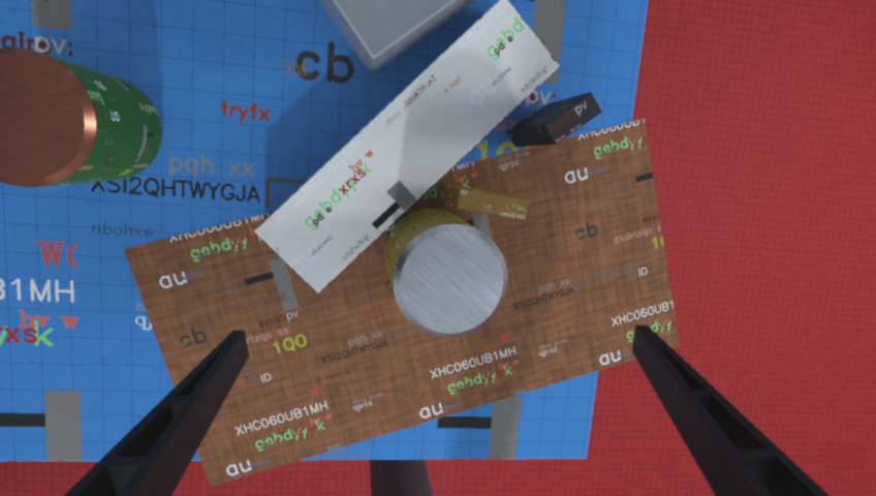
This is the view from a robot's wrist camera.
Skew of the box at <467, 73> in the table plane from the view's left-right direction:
43 degrees
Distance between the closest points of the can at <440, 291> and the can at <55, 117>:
18 cm
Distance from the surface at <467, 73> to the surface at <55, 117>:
25 cm
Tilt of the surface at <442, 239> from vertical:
90 degrees
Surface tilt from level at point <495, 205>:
0 degrees
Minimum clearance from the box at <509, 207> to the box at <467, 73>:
1 cm
